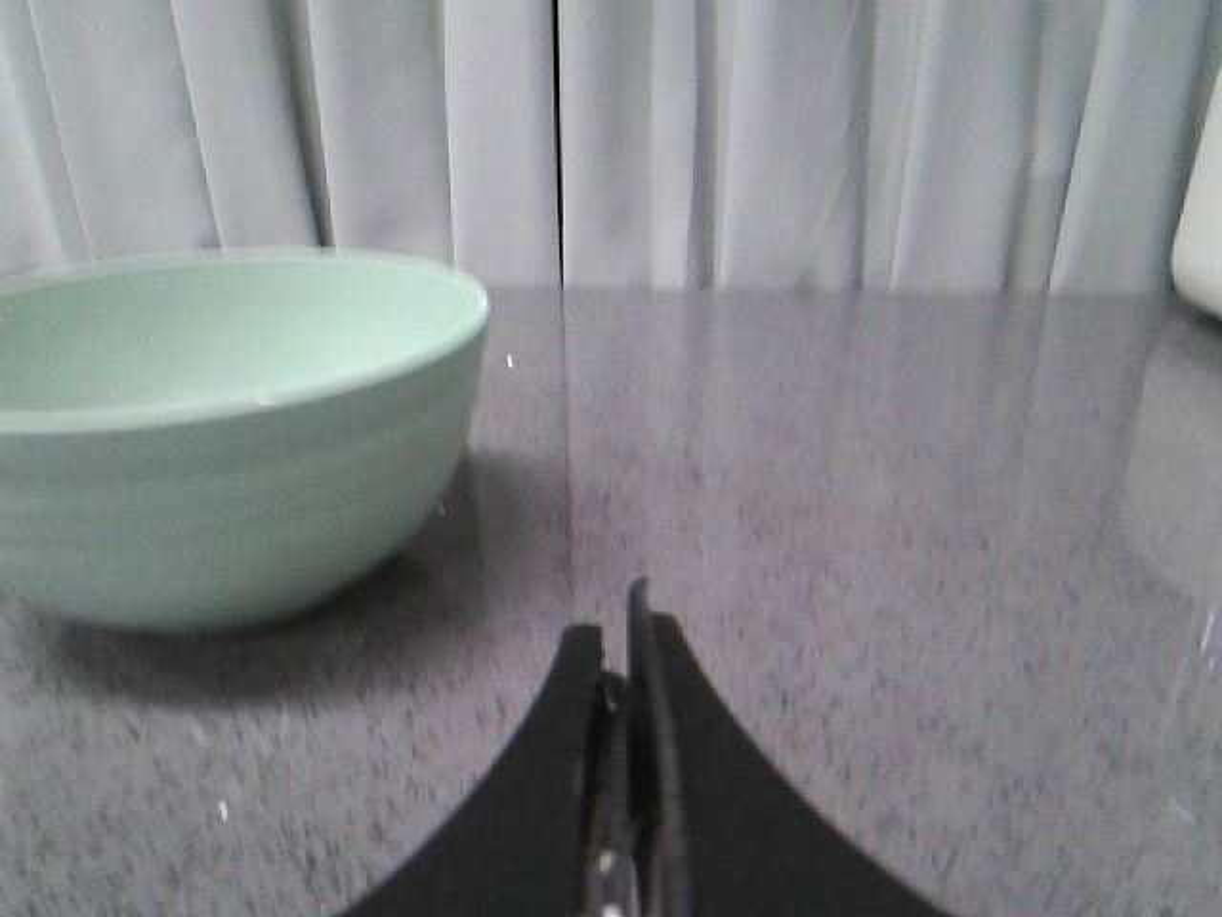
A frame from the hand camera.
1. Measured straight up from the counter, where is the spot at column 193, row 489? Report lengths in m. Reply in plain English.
The spot at column 193, row 489 is 0.07 m above the counter.
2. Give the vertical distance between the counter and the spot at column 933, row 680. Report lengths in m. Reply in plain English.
Measured up from the counter, the spot at column 933, row 680 is at 0.00 m.
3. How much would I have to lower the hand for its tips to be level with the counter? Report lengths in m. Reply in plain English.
The fingertips are 0.11 m off the counter.
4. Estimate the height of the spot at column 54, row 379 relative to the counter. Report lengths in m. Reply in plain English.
Measured up from the counter, the spot at column 54, row 379 is at 0.06 m.
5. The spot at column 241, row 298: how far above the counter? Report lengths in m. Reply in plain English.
The spot at column 241, row 298 is 0.08 m above the counter.
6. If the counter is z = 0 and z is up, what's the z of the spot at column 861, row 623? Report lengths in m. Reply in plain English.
The spot at column 861, row 623 is 0.00 m above the counter.
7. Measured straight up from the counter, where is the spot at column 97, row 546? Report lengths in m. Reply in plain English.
Relative to the counter, the height of the spot at column 97, row 546 is 0.06 m.
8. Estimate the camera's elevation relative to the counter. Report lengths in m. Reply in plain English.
The lens's height over the counter is 0.18 m.
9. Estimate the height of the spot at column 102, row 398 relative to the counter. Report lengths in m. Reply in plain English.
Measured up from the counter, the spot at column 102, row 398 is at 0.05 m.
